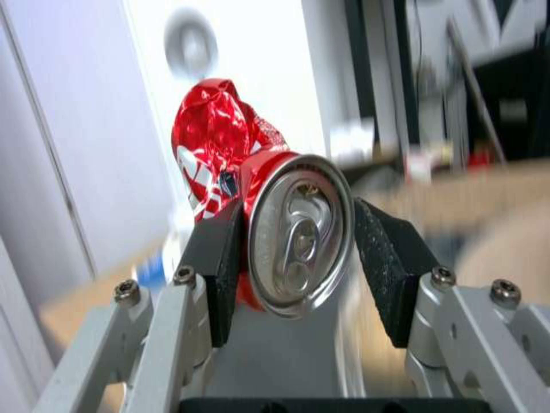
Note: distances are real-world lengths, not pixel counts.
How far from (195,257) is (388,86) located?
1249 mm

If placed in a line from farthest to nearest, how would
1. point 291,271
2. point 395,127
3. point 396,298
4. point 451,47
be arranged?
point 451,47 > point 395,127 > point 291,271 > point 396,298

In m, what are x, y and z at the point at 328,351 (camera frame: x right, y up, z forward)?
(0.059, -0.120, 0.311)

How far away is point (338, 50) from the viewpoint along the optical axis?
0.85 m

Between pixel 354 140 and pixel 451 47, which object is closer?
pixel 354 140

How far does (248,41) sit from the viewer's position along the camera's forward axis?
0.88 meters

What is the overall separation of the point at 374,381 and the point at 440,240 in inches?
9.39

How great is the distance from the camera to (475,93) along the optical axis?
217.7 centimetres

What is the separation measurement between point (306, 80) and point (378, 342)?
65.2cm

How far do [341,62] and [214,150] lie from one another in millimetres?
802

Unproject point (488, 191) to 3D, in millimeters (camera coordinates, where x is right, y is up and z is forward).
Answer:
(400, 23, 520)

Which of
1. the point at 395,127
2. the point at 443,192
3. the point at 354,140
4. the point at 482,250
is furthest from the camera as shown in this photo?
the point at 395,127

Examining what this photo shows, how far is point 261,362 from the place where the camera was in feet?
1.07

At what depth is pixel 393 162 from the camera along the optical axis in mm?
637

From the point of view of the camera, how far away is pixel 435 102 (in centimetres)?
160.9

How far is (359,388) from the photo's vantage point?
25.1cm

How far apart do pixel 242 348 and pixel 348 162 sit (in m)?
0.46

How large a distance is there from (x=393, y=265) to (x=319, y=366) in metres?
0.23

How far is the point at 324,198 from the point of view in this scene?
12.5 centimetres

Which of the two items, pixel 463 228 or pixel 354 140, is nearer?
pixel 463 228

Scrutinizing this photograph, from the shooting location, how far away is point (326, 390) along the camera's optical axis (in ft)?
0.89

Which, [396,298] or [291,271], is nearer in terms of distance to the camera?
[396,298]

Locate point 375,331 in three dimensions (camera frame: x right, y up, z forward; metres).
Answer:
(0.091, -0.084, 0.253)
